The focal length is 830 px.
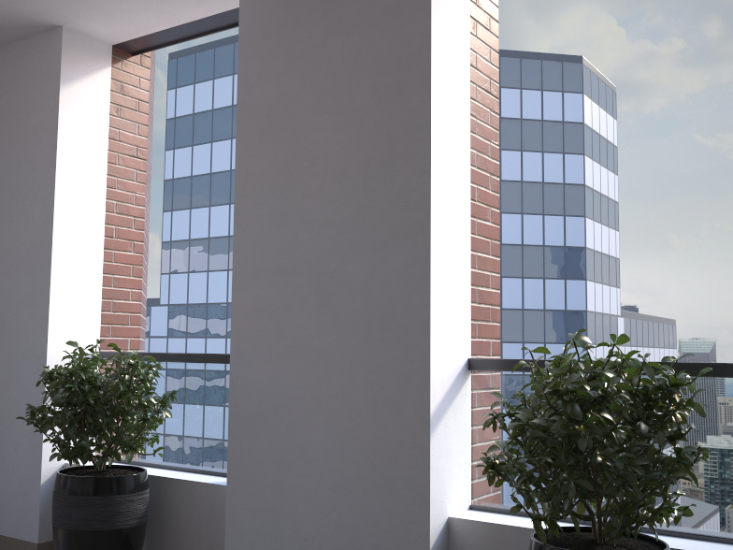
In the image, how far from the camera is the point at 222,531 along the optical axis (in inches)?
149

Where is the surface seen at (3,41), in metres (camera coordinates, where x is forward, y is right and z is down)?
(4.75, -2.13, -1.37)

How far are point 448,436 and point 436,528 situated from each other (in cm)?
35

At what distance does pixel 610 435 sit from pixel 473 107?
1650 mm

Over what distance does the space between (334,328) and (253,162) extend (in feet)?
2.85

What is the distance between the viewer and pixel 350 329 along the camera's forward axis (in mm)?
3330

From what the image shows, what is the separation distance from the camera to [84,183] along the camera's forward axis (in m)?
4.60

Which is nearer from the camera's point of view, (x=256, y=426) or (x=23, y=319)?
(x=256, y=426)

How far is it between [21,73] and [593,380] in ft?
12.3

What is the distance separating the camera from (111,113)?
479 cm

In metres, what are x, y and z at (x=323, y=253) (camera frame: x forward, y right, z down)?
(3.43, -0.18, -0.09)

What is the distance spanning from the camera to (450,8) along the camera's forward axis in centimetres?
339

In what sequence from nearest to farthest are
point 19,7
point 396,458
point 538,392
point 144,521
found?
point 538,392, point 396,458, point 144,521, point 19,7

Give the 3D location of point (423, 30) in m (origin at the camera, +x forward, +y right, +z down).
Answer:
(3.27, 0.22, -0.96)

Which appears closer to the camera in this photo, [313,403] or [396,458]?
[396,458]

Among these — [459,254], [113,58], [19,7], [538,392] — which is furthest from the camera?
[113,58]

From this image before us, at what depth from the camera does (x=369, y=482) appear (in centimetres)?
322

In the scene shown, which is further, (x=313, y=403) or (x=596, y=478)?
(x=313, y=403)

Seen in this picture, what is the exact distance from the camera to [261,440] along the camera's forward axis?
3.53 meters

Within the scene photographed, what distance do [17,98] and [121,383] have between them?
2.02m

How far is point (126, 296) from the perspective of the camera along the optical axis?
190 inches

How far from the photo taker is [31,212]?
178 inches

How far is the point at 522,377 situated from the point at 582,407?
2.97 ft
